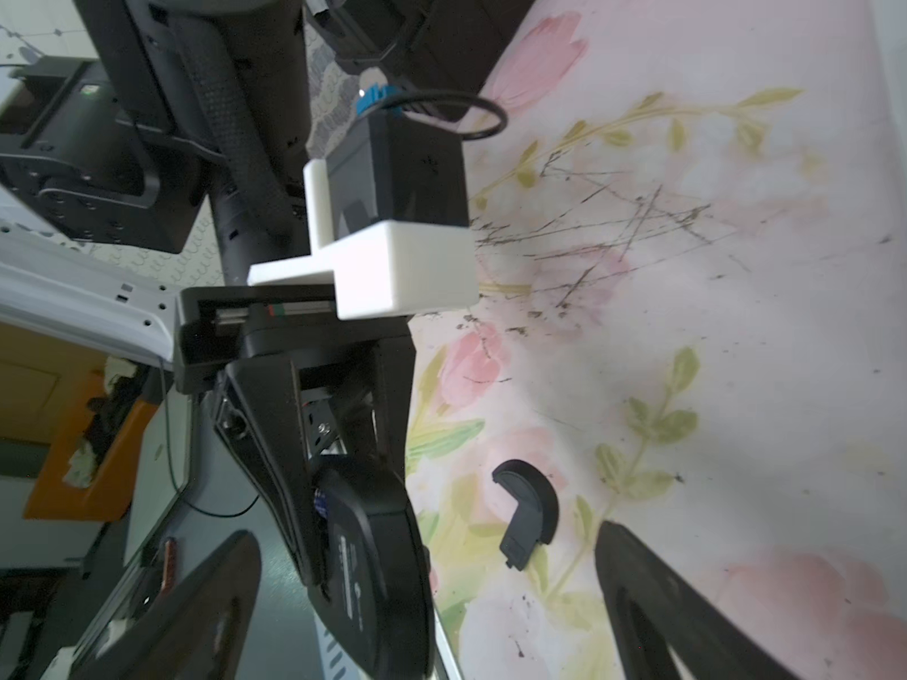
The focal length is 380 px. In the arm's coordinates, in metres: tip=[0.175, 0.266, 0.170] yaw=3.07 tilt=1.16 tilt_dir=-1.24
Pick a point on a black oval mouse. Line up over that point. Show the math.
Black oval mouse: at (373, 565)
Where the gripper would land: (629, 567)
Gap right in the picture ≈ -0.019 m
Gap up in the picture ≈ -0.003 m
Picture right, in the arm's axes = (cos(yaw), sin(yaw)) = (cos(3.07), sin(3.07)) = (-0.997, 0.072)
Picture up, in the arm's axes = (-sin(yaw), cos(yaw)) = (-0.072, -0.997)
Move = gap right * picture right + gap up * picture up = -0.019 * (-0.997, 0.072) + (-0.003) * (-0.072, -0.997) = (0.019, 0.002) m
Target = tip + move = (0.175, 0.266) + (0.019, 0.002) = (0.194, 0.268) m
Length of the move = sqrt(0.019^2 + 0.002^2) = 0.019 m
Lined up already (within 0.02 m)? 0.019 < 0.02, so yes
